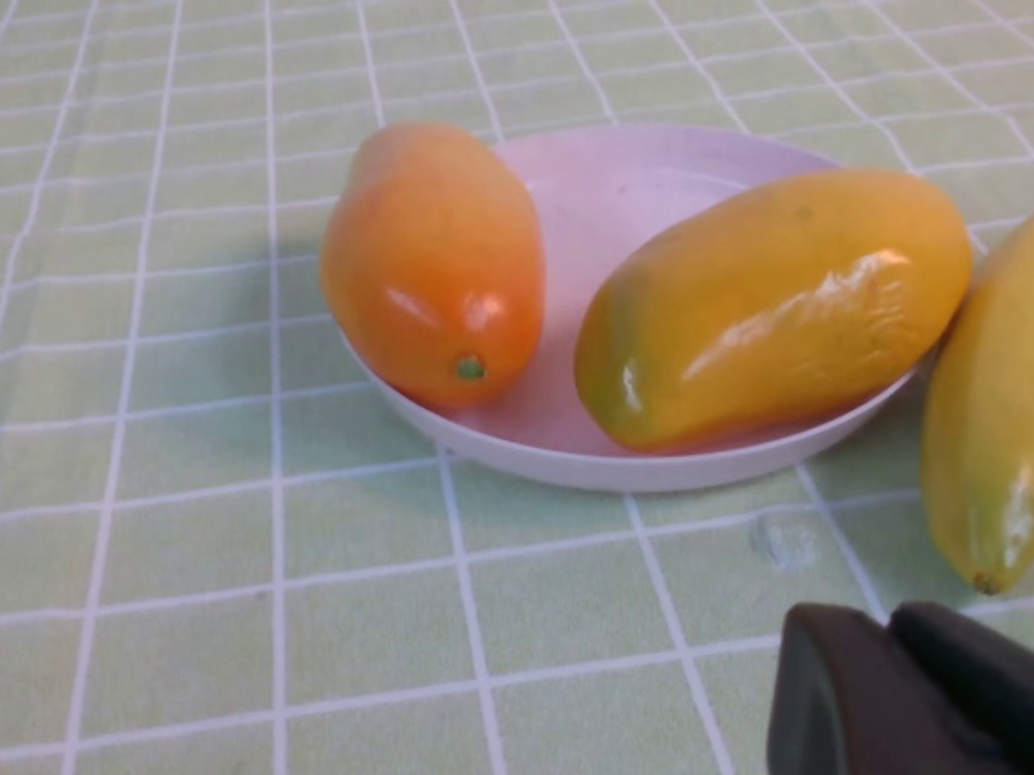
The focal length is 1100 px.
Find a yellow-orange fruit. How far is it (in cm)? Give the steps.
Location: (773, 300)
Endpoints: (576, 364), (970, 248)
Size in pixels = sqrt((970 - 576)**2 + (364 - 248)**2) = 411 px
True size ~ 10.4 cm
Depth = focal length * true size / size in pixels = 1100 * 10.4 / 411 = 27.8 cm
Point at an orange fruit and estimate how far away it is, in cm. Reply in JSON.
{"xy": [435, 258], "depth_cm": 28.5}
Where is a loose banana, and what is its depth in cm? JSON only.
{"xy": [983, 441], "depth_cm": 24.5}
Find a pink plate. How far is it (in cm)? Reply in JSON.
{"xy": [633, 172], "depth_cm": 40.5}
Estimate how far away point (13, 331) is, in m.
0.383
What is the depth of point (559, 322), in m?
0.354
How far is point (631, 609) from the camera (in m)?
0.269
